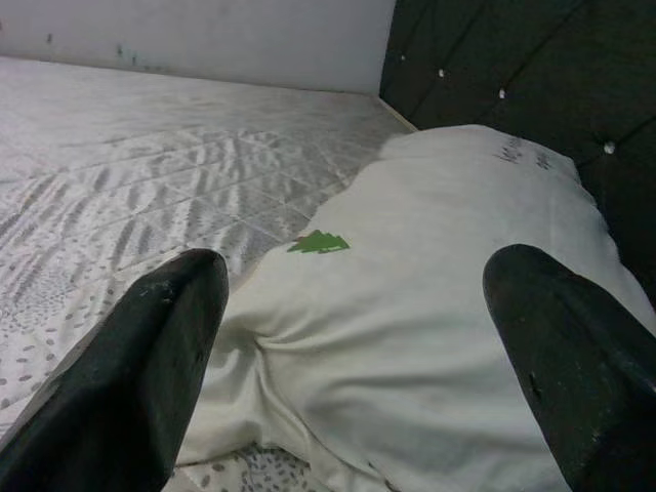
The range from the camera to pixel column 367, row 426 is 270mm.
The range from the camera to pixel column 94, row 265 is 454mm.
The range from the camera to pixel column 542, row 205 is 373mm.
The range from the camera to pixel column 495, row 70 is 817mm.
The range from the camera to pixel column 207, row 418 is 297mm.
The range from the camera to pixel column 14, row 261 is 442mm.
Looking through the camera, pixel column 351, row 369 is about 272mm away.
